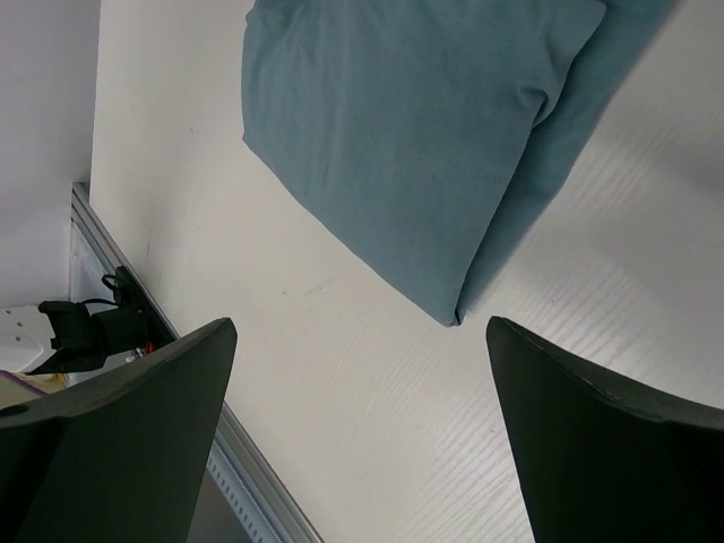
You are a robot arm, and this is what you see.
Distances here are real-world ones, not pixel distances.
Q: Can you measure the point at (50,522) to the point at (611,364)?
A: About 25.0 centimetres
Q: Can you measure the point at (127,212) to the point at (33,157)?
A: About 21.0 centimetres
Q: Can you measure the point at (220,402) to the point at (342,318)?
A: About 23.6 centimetres
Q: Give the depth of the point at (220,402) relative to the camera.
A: About 13.8 centimetres
